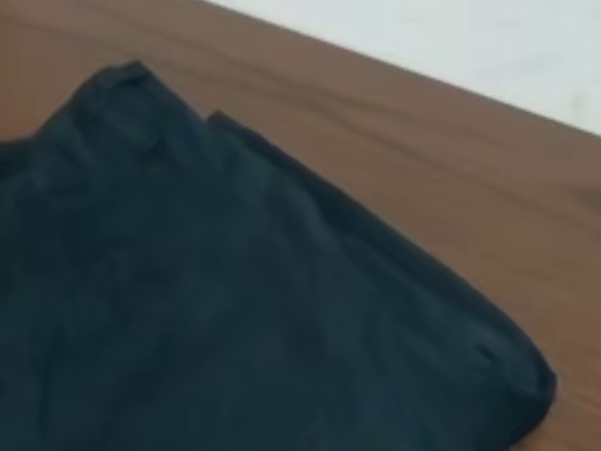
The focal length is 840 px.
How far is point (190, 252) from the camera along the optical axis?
34.7cm

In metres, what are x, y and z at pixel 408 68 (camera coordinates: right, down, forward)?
(0.082, -0.119, 0.637)

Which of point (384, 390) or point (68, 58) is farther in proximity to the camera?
point (68, 58)

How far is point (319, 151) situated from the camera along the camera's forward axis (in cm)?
51.3

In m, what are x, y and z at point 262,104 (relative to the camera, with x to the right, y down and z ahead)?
(-0.021, -0.076, 0.551)

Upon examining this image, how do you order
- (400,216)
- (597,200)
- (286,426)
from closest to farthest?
(286,426), (400,216), (597,200)

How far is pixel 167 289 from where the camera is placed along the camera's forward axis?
33.0 cm

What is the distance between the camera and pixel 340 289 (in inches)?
12.97

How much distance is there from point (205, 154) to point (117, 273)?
8.0 centimetres

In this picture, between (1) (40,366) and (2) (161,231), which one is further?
(2) (161,231)

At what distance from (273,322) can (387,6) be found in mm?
377

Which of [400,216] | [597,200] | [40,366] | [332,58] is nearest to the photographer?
[40,366]

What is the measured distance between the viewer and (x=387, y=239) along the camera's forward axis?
1.207ft

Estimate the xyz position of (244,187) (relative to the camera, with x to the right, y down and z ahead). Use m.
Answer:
(-0.022, -0.016, 0.381)

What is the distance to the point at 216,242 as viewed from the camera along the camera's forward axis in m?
0.353

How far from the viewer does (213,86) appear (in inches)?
22.21

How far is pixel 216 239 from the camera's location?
0.354 m

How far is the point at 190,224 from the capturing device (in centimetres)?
36.2

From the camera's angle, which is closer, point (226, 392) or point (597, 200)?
point (226, 392)

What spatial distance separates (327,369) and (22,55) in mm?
351

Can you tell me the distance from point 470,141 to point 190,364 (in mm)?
313

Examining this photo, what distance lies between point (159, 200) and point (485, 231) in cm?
18.4

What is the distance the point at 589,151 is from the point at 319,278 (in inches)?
12.33
